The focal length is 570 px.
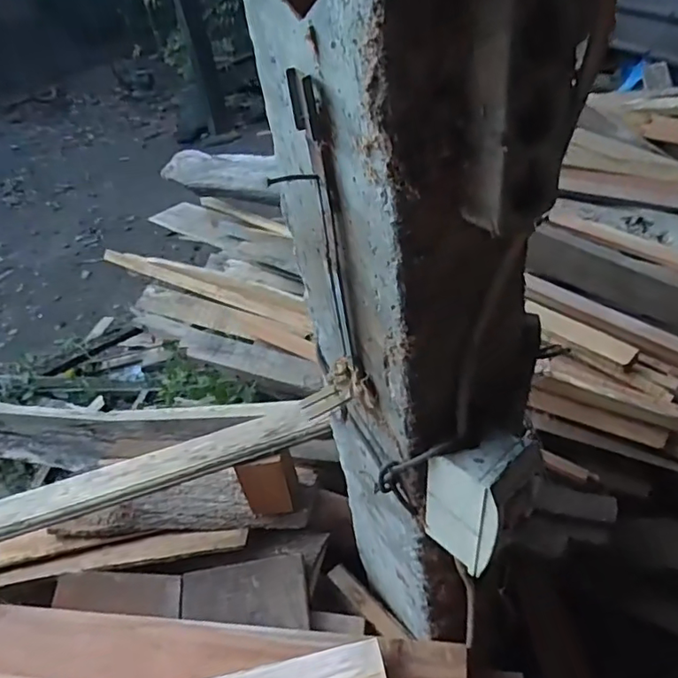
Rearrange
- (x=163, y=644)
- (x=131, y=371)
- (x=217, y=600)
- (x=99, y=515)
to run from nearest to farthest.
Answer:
1. (x=163, y=644)
2. (x=217, y=600)
3. (x=99, y=515)
4. (x=131, y=371)

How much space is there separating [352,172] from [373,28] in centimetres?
9.4

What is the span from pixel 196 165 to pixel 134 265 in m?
0.330

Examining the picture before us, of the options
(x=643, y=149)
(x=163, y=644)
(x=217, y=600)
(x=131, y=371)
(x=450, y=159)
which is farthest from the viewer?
(x=131, y=371)

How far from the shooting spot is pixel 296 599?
80.3cm

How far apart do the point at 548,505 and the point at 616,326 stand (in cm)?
32.6

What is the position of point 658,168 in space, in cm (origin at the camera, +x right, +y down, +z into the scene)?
(72.1, -38.5, 127.6)

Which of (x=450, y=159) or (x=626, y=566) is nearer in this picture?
(x=450, y=159)

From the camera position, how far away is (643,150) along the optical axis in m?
1.522

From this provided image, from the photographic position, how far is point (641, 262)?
104.2 centimetres

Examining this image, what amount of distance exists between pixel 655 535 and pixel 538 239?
0.561 meters

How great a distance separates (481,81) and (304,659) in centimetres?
66.6

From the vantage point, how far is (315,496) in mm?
937

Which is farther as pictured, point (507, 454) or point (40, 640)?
point (40, 640)

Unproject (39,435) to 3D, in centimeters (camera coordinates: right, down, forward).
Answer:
(-66.3, 21.4, 125.0)

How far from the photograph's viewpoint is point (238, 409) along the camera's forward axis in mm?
971

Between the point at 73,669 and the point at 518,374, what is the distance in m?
0.695

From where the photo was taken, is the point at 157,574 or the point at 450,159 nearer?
the point at 450,159

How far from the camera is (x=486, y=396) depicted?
1.674 feet

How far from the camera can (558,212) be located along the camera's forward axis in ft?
3.877

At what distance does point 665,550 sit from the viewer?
38.18 inches

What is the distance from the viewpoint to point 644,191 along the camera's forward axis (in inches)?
50.58

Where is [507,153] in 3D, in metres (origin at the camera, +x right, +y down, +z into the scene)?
(0.095, -0.105, 0.320)
